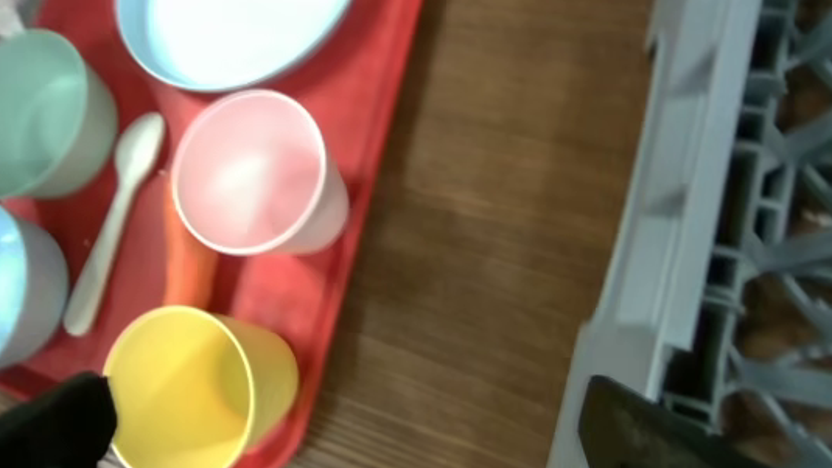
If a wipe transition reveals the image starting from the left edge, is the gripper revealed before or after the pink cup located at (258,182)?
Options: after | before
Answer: after
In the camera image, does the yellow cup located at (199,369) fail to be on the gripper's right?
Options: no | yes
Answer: yes
